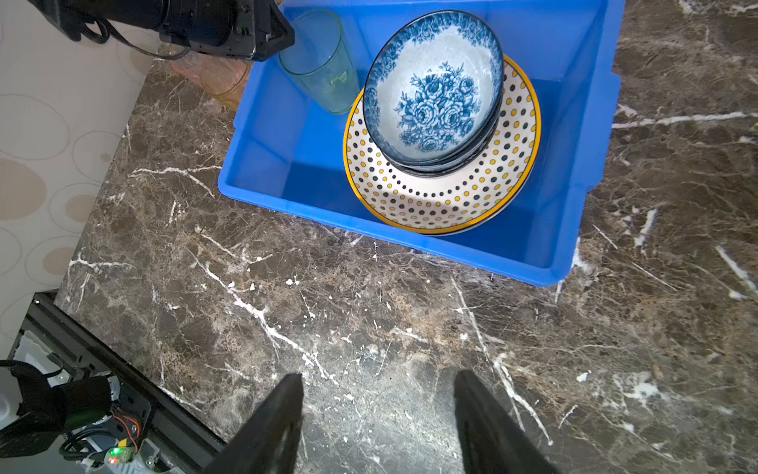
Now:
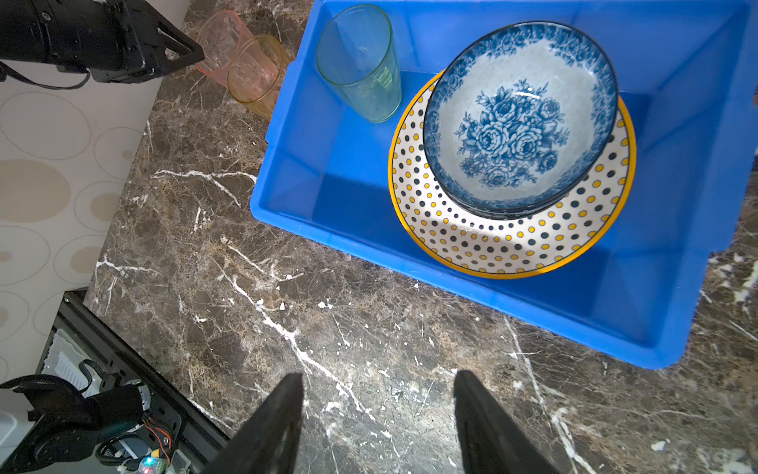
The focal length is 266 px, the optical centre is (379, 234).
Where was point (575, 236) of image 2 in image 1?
[498, 193]
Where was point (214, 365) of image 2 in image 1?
[186, 350]
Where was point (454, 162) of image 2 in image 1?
[394, 133]
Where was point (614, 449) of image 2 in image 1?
[546, 385]
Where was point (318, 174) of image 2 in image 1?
[286, 161]
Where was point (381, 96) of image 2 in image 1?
[340, 89]
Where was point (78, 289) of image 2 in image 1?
[49, 291]
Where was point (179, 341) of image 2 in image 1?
[151, 330]
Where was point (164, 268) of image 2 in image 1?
[139, 260]
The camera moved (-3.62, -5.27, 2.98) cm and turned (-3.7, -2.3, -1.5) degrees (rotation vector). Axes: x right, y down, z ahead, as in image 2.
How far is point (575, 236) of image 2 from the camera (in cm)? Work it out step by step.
In image 1: (498, 193)
Lens distortion: small
Corrected for the turn = (498, 193) rotated by (3.7, 2.3, 1.5) degrees = (514, 178)
Shift in x = 514 - 575 = -61 px
Pixels from centre = 514 - 379 = 135 px
Depth = (focal length * move right - pixels from centre * move ahead) / shift = (266 * (-3.62) - 135 * 2.98) / (-61) = (-962.92 - 402.3) / (-61) = -1365.22 / (-61) = 22.4 cm
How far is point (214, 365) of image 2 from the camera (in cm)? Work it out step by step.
In image 1: (186, 350)
Lens distortion: small, but non-square pixels can throw off triangulation
Depth: about 39.9 cm
